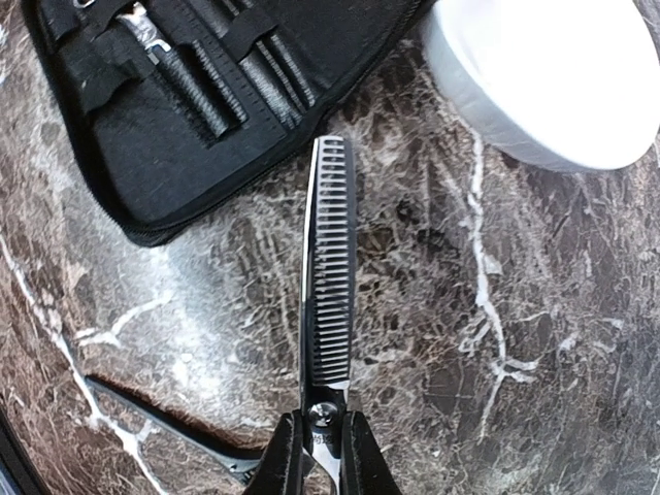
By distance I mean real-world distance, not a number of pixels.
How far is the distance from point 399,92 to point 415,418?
16.7 cm

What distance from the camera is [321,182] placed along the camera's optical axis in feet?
0.258

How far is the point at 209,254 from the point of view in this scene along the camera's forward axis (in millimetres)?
162

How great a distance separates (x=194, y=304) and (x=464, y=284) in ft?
0.437

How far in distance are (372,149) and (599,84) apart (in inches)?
4.16

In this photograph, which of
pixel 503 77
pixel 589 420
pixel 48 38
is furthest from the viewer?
pixel 589 420

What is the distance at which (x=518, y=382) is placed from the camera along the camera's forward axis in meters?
0.168

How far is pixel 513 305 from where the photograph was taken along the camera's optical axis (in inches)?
6.51

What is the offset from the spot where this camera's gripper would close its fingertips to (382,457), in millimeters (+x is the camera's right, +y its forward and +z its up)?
(13, -27, 7)

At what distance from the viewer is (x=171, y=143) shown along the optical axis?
15.0cm

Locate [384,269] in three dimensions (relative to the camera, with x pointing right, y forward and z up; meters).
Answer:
(0.030, 0.164, -0.010)

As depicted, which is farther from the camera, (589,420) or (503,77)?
(589,420)

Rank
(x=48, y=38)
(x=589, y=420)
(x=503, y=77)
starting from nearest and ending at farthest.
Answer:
(x=503, y=77) < (x=48, y=38) < (x=589, y=420)

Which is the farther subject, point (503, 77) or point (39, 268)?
point (39, 268)

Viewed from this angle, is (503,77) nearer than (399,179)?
Yes

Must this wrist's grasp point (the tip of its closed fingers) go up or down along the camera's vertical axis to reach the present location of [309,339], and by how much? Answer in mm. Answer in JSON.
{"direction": "up", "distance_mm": 30}

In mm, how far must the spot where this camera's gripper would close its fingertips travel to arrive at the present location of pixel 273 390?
79

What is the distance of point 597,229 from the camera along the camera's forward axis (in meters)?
0.163

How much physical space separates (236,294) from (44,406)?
0.164 m

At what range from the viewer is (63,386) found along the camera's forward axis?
166 mm

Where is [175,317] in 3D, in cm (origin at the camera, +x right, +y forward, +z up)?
(-7.2, 16.4, -3.4)

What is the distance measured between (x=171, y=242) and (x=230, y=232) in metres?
0.031

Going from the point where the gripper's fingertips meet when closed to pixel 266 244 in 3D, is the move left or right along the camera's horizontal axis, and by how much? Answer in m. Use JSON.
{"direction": "left", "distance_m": 0.025}

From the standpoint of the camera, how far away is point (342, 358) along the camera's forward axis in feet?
0.283

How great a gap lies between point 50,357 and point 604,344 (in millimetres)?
345

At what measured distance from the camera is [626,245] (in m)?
0.164

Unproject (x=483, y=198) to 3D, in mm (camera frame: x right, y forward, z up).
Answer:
(81, 162, 25)
